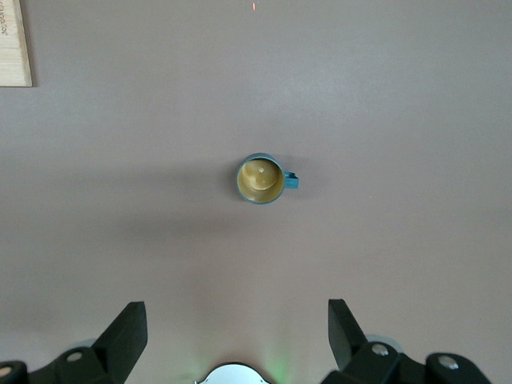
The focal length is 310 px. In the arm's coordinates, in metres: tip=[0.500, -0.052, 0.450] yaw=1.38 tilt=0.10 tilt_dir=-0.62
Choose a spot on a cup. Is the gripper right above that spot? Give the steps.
Cup: pixel (262, 179)
Where the gripper would land: (259, 177)
Gap right in the image ≈ 0.004 m
Gap up in the image ≈ -0.005 m
Image right, in the arm's axes = (cos(yaw), sin(yaw)) = (cos(1.38), sin(1.38)) = (0.190, 0.982)
Image up, in the arm's axes = (-sin(yaw), cos(yaw)) = (-0.982, 0.190)
Move = gap right × image right + gap up × image up = 0.004 × (0.190, 0.982) + (-0.005) × (-0.982, 0.190) = (0.006, 0.003) m
Target = tip + move = (0.500, -0.052) + (0.006, 0.003) = (0.506, -0.049) m
Length of the move = √(0.006² + 0.003²) = 0.007 m
Lined up (within 0.02 m)? 0.007 < 0.02, so yes
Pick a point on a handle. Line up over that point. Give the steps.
Handle: pixel (290, 179)
Where the gripper would land: (259, 177)
Gap right in the image ≈ 0.058 m
Gap up in the image ≈ -0.001 m
Image right, in the arm's axes = (cos(yaw), sin(yaw)) = (cos(1.38), sin(1.38)) = (0.190, 0.982)
Image up, in the arm's axes = (-sin(yaw), cos(yaw)) = (-0.982, 0.190)
Move = gap right × image right + gap up × image up = 0.058 × (0.190, 0.982) + (-0.001) × (-0.982, 0.190) = (0.012, 0.057) m
Target = tip + move = (0.500, -0.052) + (0.012, 0.057) = (0.512, 0.005) m
Length of the move = √(0.012² + 0.057²) = 0.058 m
Lined up before the move (within 0.02 m)? 0.058 ≥ 0.02, so no
